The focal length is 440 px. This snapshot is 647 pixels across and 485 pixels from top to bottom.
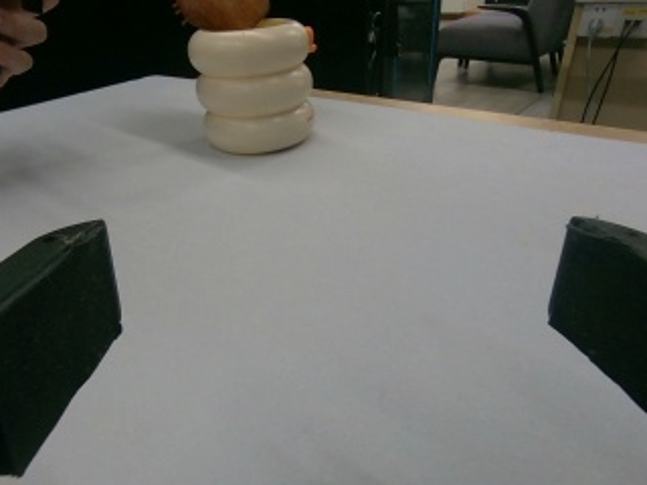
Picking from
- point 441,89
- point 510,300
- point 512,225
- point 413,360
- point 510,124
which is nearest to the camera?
point 413,360

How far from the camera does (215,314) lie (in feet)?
0.688

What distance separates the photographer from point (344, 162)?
36.1 cm

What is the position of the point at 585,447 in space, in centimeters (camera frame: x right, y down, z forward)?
(8.4, 6.6, 14.5)

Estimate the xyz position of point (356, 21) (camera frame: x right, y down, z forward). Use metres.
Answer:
(0.113, -0.764, 1.516)

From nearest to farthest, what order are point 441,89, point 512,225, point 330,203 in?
point 512,225, point 330,203, point 441,89

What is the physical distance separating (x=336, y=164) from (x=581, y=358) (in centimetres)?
23.1

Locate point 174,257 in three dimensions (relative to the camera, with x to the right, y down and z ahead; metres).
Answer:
(-0.087, 0.009, 0.252)

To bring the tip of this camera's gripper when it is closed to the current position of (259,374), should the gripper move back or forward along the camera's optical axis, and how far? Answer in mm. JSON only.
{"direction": "forward", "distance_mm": 64}

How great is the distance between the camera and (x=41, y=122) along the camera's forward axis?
51.1cm

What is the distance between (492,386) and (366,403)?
47 millimetres

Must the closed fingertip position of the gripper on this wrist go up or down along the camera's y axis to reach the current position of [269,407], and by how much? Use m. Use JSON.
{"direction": "down", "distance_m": 0.055}

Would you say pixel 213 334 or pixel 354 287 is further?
pixel 354 287

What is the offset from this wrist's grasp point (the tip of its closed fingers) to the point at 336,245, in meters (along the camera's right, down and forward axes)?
(0.004, -0.005, 0.143)

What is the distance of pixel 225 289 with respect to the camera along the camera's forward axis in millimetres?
226

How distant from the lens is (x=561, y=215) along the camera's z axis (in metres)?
0.272

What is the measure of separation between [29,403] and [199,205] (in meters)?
0.256

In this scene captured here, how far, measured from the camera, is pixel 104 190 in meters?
0.335

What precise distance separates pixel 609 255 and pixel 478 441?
3.73 inches

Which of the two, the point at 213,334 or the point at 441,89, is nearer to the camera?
the point at 213,334

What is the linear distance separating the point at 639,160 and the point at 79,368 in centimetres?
38.5

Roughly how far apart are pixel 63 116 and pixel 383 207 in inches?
17.94

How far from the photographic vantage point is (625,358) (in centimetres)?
7.8

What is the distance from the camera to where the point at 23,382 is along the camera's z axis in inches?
2.39

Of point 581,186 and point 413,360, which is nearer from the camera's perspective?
point 413,360

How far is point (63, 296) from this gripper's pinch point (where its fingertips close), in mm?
63

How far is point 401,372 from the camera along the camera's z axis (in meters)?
0.174
